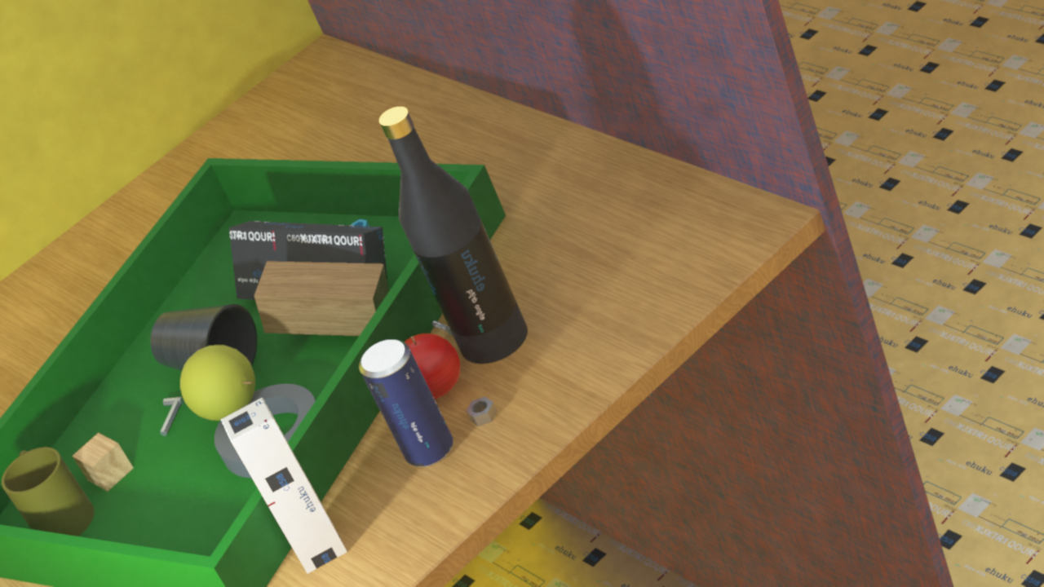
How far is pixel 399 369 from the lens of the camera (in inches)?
79.67

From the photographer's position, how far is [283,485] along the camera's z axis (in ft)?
6.483

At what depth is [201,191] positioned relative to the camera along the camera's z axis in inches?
99.41

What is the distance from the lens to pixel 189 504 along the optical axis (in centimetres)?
217.6

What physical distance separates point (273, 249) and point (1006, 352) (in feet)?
4.649

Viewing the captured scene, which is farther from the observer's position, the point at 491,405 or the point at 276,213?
the point at 276,213

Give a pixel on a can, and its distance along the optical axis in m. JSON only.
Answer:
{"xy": [406, 403], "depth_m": 2.046}

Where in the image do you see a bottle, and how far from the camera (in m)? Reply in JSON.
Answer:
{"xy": [453, 249], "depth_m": 2.102}

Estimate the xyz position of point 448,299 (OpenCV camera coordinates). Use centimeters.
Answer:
(-7.6, 0.6, 214.6)

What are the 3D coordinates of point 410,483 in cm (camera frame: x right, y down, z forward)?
(-11.1, 19.0, 209.1)

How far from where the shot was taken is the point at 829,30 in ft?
13.598

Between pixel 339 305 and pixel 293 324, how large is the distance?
0.066 metres

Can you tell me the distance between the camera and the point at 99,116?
8.728 ft

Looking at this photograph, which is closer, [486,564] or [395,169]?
[395,169]

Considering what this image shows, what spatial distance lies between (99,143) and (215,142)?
15.1 cm

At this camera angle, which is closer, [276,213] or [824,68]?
[276,213]

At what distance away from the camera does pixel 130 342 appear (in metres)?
2.430

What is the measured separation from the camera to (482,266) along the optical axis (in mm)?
2129

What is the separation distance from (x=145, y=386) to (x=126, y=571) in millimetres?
347
